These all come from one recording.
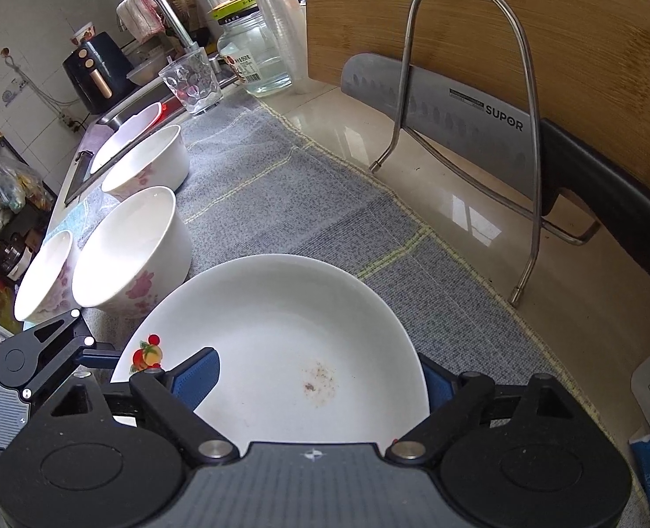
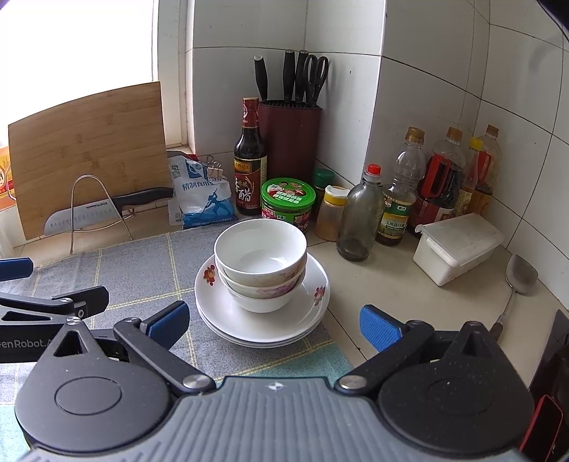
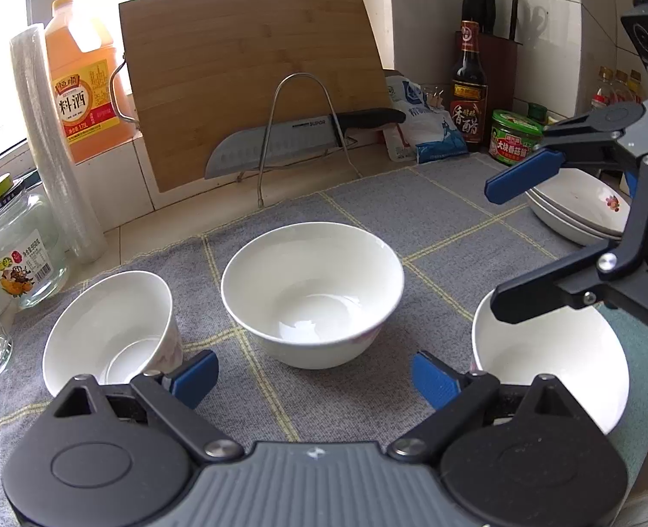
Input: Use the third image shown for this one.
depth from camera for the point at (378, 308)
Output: 20cm
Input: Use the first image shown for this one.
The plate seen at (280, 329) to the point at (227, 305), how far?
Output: 4cm
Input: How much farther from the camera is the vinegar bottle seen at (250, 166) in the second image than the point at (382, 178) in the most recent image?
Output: 7cm
